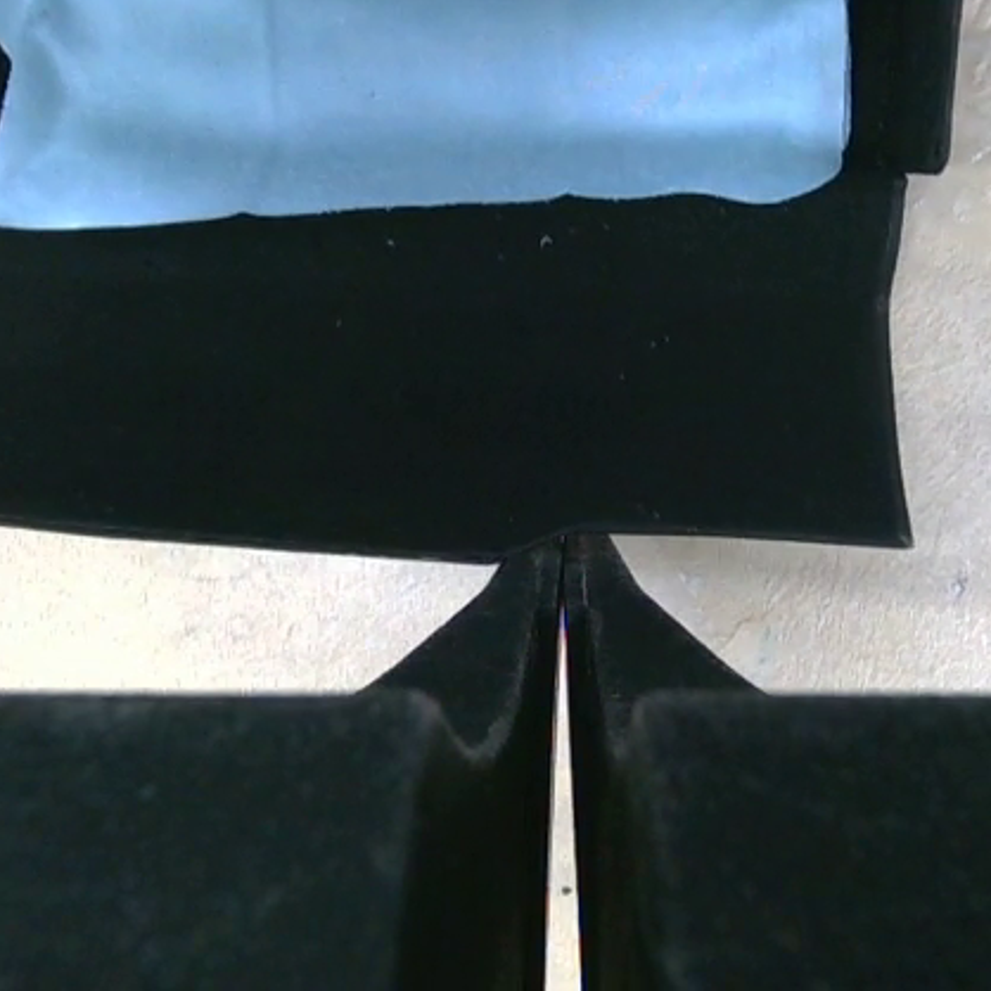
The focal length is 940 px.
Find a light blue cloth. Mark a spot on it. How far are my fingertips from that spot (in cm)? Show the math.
Where the fingertips would meet: pixel (563, 533), depth ≈ 15.0 cm
Light blue cloth: pixel (413, 55), depth ≈ 14.3 cm
Ahead = object depth - fingertip depth = 14.3 - 15.0 = -0.7 cm
Right of the fingertips ≈ -2.3 cm
Down from the fingertips ≈ -7.4 cm
Straight-line distance = √(ahead² + right² + down²) = √((-0.7)² + (-2.3)² + (-7.4)²) = 7.8 cm
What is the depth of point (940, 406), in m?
0.152
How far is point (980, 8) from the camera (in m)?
0.134
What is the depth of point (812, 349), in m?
0.146
